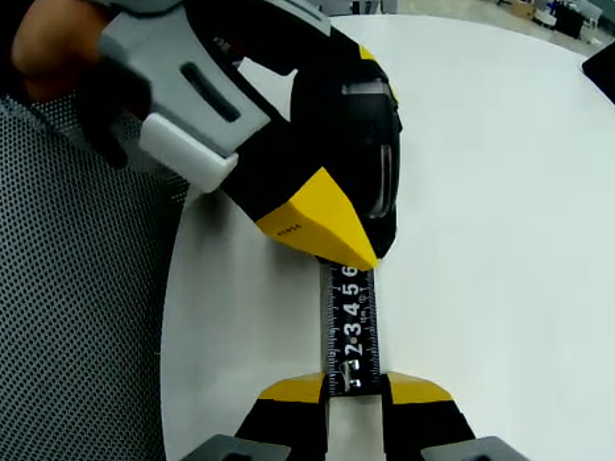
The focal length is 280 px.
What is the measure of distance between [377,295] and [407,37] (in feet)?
1.103

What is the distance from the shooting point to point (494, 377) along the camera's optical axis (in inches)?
4.08

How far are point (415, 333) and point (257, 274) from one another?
0.091 meters

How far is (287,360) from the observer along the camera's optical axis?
0.426 ft

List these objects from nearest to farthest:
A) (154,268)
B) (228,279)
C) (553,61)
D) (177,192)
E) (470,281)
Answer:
(470,281) → (228,279) → (154,268) → (177,192) → (553,61)

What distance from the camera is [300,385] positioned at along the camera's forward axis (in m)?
0.090

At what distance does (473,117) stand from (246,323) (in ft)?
0.757

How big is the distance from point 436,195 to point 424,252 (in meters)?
0.041

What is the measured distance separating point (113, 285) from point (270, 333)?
11.3cm

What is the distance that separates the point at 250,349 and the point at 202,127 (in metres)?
0.111

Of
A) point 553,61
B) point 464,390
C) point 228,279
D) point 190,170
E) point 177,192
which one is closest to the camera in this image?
point 190,170

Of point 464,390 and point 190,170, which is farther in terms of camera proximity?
point 464,390

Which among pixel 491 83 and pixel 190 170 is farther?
pixel 491 83

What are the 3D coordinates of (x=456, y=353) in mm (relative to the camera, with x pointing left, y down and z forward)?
(-72, 61, 115)

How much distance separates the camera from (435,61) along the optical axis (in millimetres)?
248

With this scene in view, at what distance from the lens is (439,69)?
0.238m

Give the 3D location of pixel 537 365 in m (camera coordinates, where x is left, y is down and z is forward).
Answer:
(-0.121, 0.073, 0.099)

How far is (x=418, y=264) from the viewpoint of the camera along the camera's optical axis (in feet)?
0.467

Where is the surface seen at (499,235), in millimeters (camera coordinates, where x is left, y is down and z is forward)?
(-115, 2, 140)

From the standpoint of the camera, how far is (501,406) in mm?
95

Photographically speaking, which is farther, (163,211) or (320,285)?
(163,211)

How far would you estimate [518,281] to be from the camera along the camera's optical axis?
125mm

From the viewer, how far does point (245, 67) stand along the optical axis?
294 mm
